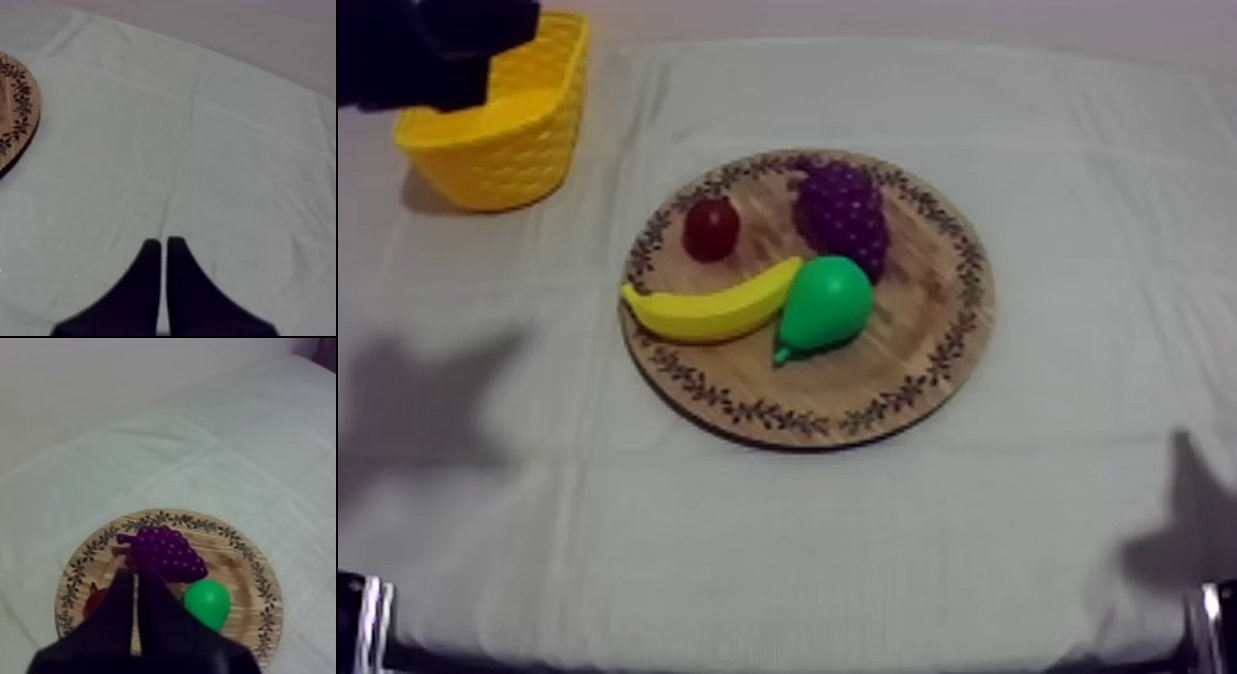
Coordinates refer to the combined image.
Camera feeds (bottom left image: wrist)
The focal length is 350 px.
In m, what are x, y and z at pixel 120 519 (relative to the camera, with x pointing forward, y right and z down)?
(0.561, -0.076, 0.023)

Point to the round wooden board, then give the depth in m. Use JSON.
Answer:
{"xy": [257, 598], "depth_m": 0.490}

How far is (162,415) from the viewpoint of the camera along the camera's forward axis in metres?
0.79

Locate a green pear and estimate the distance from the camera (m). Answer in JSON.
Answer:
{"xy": [208, 603], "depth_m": 0.425}

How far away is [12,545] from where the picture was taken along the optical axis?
518 millimetres

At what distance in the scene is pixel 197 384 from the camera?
902 mm

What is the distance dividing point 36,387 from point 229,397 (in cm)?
50.9

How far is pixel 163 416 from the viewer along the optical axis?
783 mm

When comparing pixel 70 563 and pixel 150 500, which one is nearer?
pixel 70 563

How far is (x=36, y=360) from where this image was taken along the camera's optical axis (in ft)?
1.75

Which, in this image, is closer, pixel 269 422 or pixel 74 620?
pixel 74 620

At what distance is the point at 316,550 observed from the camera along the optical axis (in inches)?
22.30

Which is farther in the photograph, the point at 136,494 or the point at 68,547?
the point at 136,494

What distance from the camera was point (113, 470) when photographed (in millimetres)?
651

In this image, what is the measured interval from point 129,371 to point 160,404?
13.9cm

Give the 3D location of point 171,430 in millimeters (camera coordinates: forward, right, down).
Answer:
(752, 8, -166)

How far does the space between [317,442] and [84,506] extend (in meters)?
0.57

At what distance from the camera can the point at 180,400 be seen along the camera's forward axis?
84.0 centimetres

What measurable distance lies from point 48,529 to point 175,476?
0.840 ft
